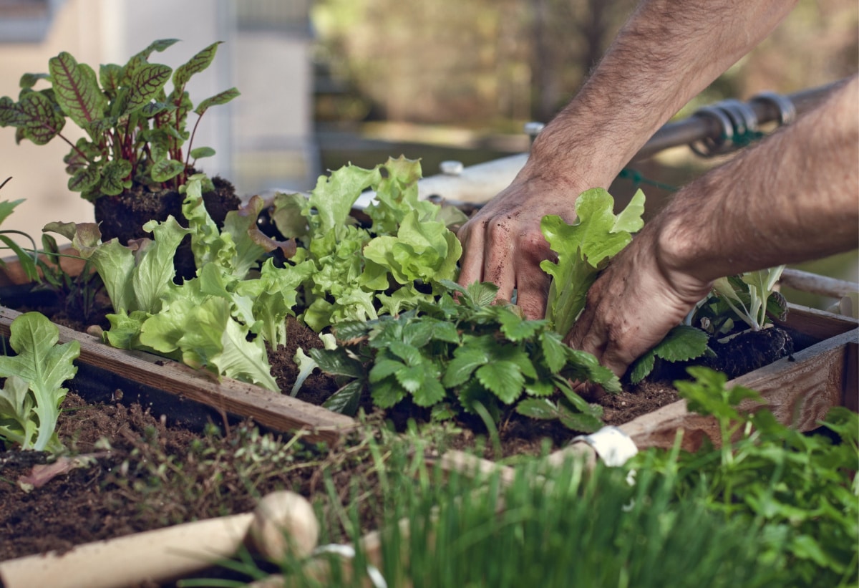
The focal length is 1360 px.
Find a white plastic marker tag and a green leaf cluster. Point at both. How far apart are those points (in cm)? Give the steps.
White plastic marker tag: pixel (610, 445), depth ≈ 104.3 cm
Green leaf cluster: pixel (464, 360), depth ≈ 107.7 cm
Difference across the image ≈ 12.8 cm
Depth difference = 107.7 - 104.3 = 3.4 cm
Distance = √(difference across the image² + depth difference²) = √(12.8² + 3.4²) = 13.2 cm
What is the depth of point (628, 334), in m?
1.18
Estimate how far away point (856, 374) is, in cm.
127.6
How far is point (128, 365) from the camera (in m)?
1.21
